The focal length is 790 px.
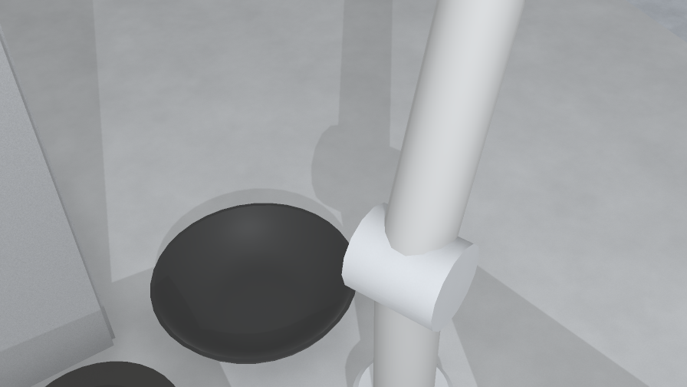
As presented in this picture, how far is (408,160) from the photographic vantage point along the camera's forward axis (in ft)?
1.292

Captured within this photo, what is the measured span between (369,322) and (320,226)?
0.282 ft

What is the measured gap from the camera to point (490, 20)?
0.353 meters

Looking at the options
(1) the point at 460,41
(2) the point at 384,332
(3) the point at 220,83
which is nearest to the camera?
(1) the point at 460,41

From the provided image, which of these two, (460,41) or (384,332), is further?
(384,332)

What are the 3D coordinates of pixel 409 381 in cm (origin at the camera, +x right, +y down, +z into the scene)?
(3.9, 11.3, 47.5)

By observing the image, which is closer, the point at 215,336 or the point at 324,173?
the point at 215,336

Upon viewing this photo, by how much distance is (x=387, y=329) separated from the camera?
1.467 ft

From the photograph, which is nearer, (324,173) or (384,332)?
(384,332)

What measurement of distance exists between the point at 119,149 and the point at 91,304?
239 mm

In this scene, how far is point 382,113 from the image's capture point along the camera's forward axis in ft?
2.591

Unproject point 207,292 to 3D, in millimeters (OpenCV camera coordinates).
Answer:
(-107, 78, 621)

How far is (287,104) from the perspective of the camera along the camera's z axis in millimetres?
803

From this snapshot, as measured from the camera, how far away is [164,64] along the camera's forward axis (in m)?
0.861

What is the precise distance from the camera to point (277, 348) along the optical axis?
22.68 inches

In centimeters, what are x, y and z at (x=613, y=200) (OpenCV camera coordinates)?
(23.7, 0.6, 69.3)

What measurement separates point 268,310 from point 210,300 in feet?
0.156

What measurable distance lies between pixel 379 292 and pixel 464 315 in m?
0.205

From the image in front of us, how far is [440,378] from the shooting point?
0.525 m

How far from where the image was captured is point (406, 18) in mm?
919

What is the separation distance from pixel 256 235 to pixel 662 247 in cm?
33.5

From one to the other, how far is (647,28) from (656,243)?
13.32 inches

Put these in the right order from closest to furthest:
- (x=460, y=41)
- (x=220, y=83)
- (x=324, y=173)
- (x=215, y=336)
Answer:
1. (x=460, y=41)
2. (x=215, y=336)
3. (x=324, y=173)
4. (x=220, y=83)
